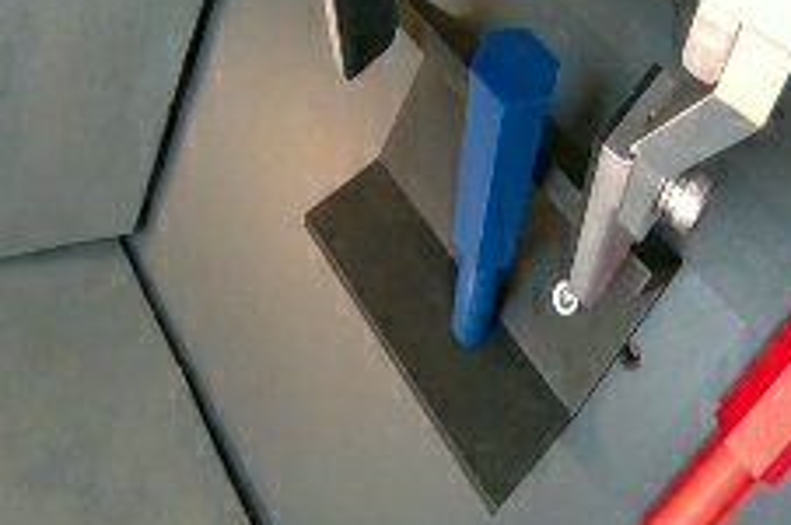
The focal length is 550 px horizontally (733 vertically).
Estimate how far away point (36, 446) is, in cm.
32.5
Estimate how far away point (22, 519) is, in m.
0.31
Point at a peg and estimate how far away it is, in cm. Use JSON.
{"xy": [498, 183], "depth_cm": 14.6}
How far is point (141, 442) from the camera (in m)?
0.33
